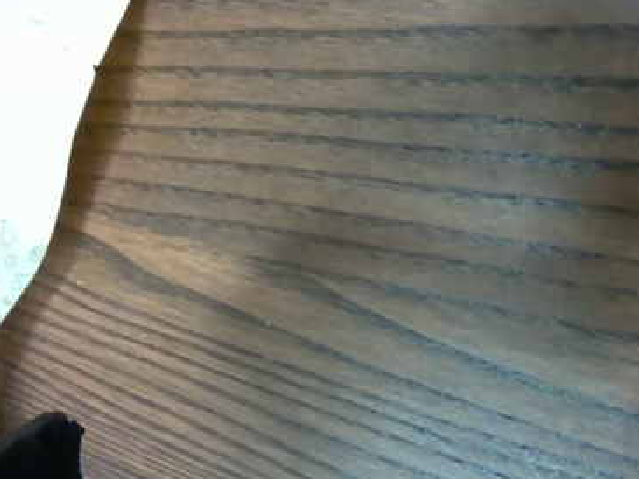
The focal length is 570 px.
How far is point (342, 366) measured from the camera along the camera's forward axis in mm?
129

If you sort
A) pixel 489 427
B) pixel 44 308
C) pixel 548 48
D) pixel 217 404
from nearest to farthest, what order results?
pixel 548 48, pixel 489 427, pixel 217 404, pixel 44 308

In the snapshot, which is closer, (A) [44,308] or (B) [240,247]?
(B) [240,247]

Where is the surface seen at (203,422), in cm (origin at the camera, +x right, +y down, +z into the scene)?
(-2.9, 4.8, 15.1)

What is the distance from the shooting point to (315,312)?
129 mm

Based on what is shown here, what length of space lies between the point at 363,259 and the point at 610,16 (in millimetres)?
65

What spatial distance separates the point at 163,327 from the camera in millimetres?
150

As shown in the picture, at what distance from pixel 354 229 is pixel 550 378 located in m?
0.050

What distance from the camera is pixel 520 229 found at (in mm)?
104

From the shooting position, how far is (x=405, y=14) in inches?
4.15

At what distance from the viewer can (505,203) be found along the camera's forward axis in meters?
0.104

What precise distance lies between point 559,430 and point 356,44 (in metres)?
0.087

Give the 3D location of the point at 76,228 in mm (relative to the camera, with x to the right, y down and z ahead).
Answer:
(-63, -3, 156)

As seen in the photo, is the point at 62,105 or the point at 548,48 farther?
the point at 62,105

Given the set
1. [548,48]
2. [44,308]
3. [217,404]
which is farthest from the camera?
[44,308]

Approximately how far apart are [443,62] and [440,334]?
0.179 feet

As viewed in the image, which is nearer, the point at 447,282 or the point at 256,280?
the point at 447,282

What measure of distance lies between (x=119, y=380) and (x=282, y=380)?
0.171 ft

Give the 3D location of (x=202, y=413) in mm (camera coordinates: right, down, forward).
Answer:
(-30, 45, 151)

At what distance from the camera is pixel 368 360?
12.5cm

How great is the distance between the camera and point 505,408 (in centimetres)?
11.3

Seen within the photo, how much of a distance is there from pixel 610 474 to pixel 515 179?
0.062 m

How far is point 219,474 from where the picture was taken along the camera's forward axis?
0.502 ft
